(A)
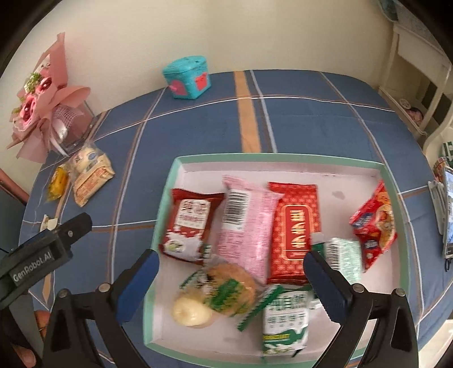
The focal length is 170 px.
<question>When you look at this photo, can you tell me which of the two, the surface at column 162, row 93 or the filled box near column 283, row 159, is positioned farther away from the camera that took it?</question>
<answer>surface at column 162, row 93</answer>
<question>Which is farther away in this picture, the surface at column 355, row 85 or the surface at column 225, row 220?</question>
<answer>surface at column 355, row 85</answer>
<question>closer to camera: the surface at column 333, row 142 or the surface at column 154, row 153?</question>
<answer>surface at column 333, row 142</answer>
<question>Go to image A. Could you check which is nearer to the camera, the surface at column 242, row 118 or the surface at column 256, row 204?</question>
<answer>surface at column 256, row 204</answer>
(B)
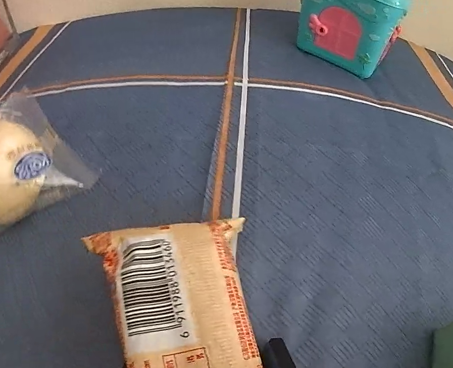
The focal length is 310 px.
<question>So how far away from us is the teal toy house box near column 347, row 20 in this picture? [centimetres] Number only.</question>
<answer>20.5</answer>
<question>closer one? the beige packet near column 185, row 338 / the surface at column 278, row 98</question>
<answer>beige packet near column 185, row 338</answer>
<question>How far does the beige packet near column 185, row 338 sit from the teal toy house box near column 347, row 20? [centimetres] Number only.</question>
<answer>23.9</answer>
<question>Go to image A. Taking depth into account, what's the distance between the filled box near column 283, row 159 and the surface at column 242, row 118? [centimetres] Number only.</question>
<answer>12.0</answer>
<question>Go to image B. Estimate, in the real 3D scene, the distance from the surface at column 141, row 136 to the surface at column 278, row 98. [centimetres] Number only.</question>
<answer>9.0</answer>
